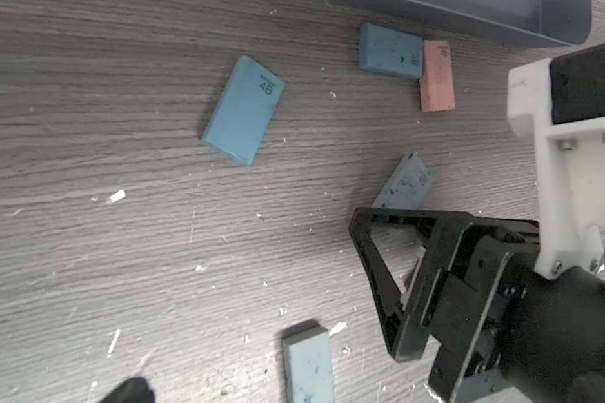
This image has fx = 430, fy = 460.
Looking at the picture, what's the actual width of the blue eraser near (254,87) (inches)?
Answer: about 1.0 in
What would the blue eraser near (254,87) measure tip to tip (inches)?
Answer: about 1.8 in
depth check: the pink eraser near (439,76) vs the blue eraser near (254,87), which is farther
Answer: the pink eraser
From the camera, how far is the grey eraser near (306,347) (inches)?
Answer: about 8.9 in
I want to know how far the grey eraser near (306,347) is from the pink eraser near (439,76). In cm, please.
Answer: about 17.8 cm
